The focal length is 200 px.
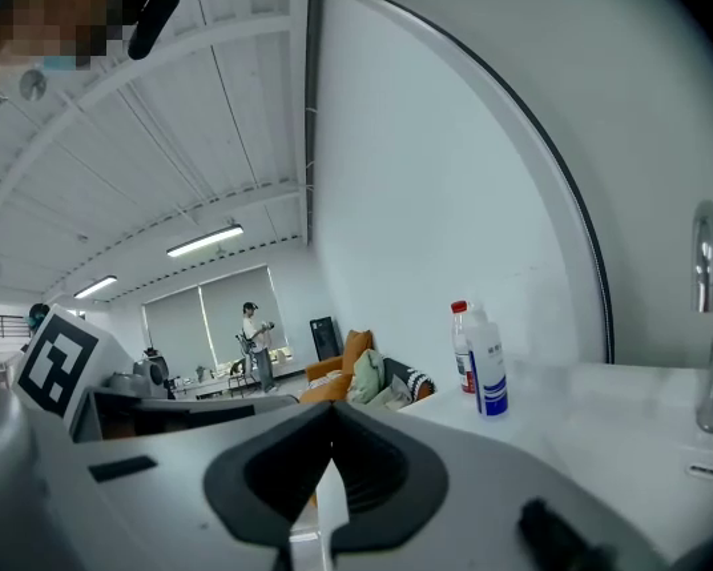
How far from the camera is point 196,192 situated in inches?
74.36

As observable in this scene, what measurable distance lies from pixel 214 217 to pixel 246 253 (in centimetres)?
144.2

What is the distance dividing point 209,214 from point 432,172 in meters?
2.736

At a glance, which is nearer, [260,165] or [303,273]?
[260,165]

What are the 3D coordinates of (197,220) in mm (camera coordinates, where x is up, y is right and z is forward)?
(908, -2048, 2121)

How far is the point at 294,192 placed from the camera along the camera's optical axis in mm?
2469

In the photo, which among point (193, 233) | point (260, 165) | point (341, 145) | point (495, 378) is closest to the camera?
point (495, 378)

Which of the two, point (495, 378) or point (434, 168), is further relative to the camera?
point (434, 168)

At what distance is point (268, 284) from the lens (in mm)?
3650

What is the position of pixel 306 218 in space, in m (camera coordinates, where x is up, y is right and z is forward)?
(1.129, -0.818, 3.240)

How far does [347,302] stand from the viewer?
230.6 cm

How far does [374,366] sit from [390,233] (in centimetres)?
85.1

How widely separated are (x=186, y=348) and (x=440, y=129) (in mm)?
4743

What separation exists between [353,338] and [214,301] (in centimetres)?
318.3

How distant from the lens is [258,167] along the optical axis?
2020 mm

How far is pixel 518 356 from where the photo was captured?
1.356ft

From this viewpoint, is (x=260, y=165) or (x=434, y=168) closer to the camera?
(x=434, y=168)

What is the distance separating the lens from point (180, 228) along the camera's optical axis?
207.1 cm

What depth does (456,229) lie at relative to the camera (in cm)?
54.9

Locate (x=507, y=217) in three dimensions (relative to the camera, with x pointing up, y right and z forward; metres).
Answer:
(0.153, 0.332, 0.387)

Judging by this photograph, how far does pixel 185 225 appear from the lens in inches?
82.55

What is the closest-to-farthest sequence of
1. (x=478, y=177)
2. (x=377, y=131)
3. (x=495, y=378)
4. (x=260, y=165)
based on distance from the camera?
(x=495, y=378) → (x=478, y=177) → (x=377, y=131) → (x=260, y=165)

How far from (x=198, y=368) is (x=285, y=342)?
6.272ft
